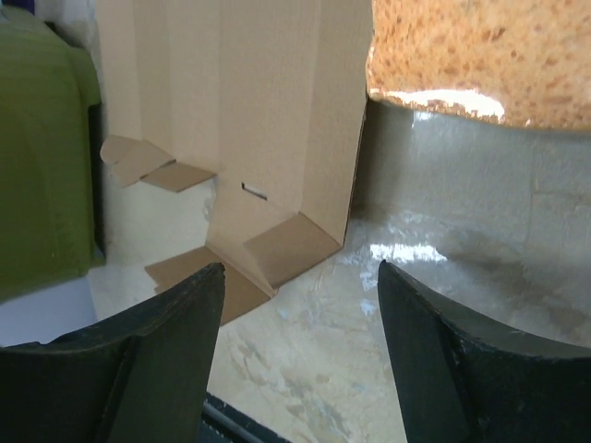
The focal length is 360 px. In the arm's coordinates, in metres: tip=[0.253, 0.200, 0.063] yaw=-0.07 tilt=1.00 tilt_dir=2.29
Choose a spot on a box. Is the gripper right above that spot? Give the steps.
Box: at (243, 92)
Spot straight below the gripper: (373, 246)
Offset right in the picture ≈ -0.102 m
Offset up in the picture ≈ 0.081 m
Picture right, in the arm's axes = (cos(yaw), sin(yaw)) = (cos(-0.07), sin(-0.07)) = (0.998, -0.070)
Picture up, in the arm's axes = (-sin(yaw), cos(yaw)) = (0.070, 0.998)
Move = offset right · picture right + offset up · picture up = -0.102 · (0.998, -0.070) + 0.081 · (0.070, 0.998) = (-0.096, 0.088) m
New position = tip + move = (0.253, 0.200) + (-0.096, 0.088) = (0.157, 0.288) m
Length of the move = √((-0.096)² + 0.088²) = 0.130 m
Lined up (within 0.02 m)? 0.130 ≥ 0.02, so no
